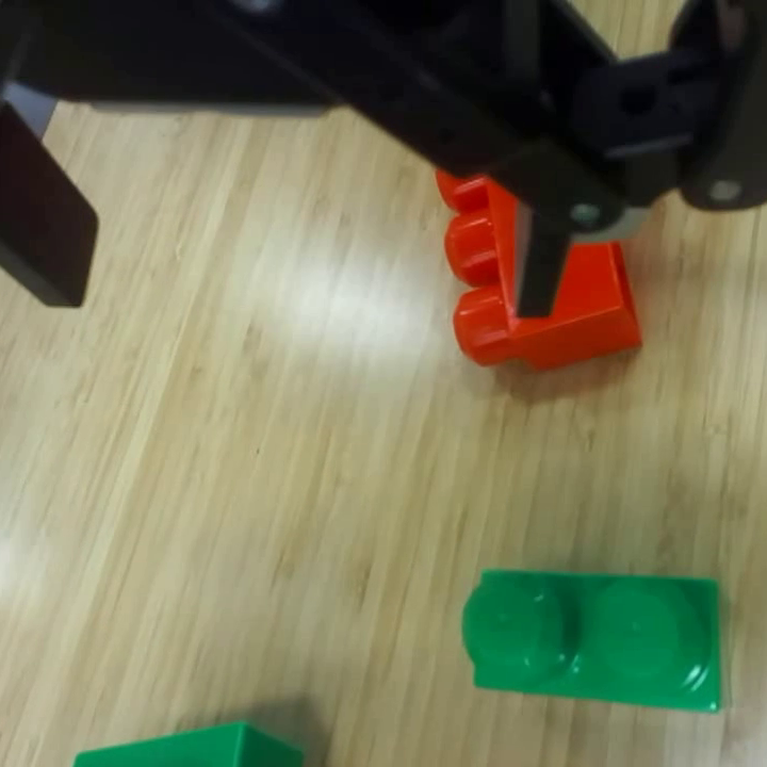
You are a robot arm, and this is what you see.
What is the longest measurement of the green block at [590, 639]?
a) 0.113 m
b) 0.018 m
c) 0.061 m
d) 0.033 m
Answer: c)
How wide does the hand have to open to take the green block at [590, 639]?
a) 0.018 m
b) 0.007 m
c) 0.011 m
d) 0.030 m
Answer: d)
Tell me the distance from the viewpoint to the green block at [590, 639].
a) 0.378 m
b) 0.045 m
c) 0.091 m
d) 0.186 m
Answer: d)
